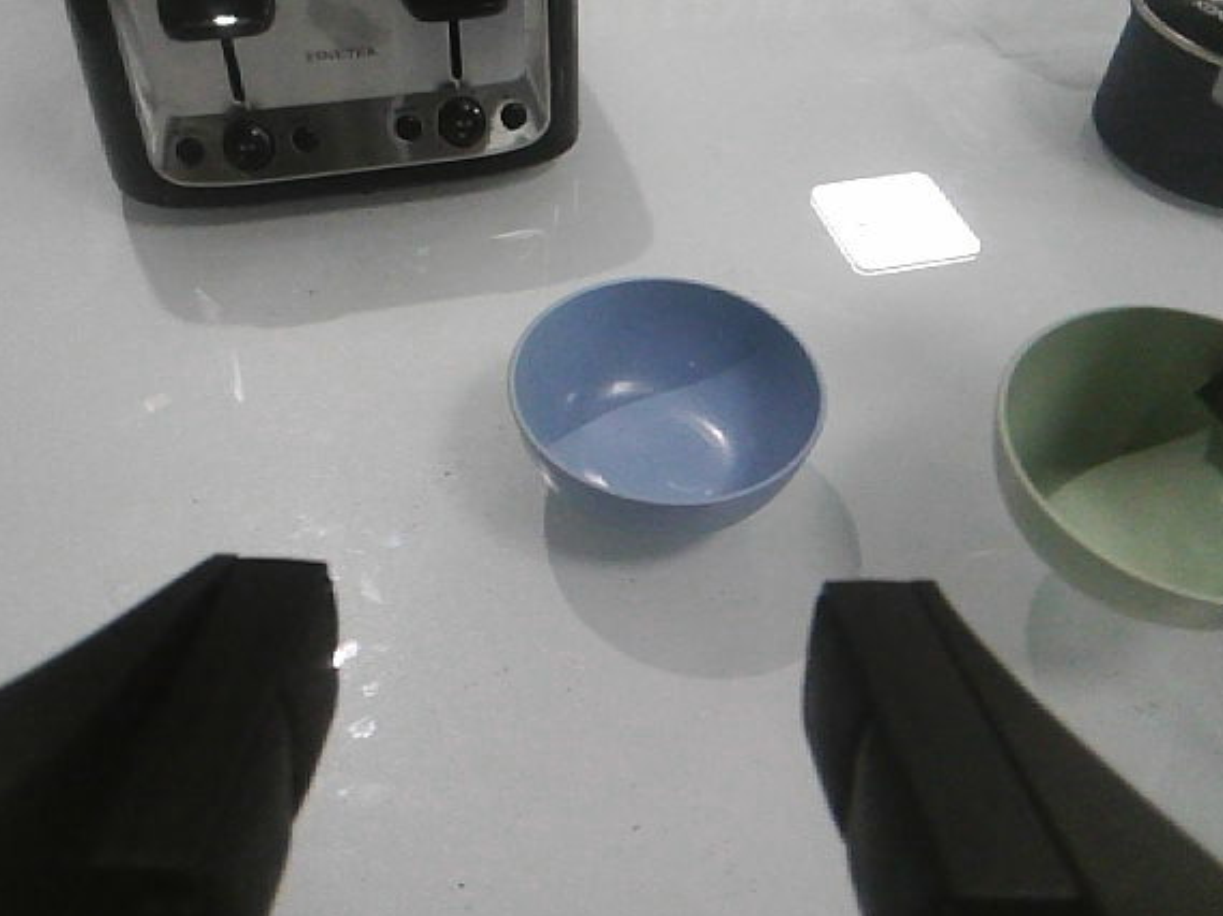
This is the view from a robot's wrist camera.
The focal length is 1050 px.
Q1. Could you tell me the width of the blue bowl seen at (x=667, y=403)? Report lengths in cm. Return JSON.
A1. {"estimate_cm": 13.1}

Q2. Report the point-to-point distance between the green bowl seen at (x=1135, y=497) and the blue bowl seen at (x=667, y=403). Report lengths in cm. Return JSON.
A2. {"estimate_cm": 20.3}

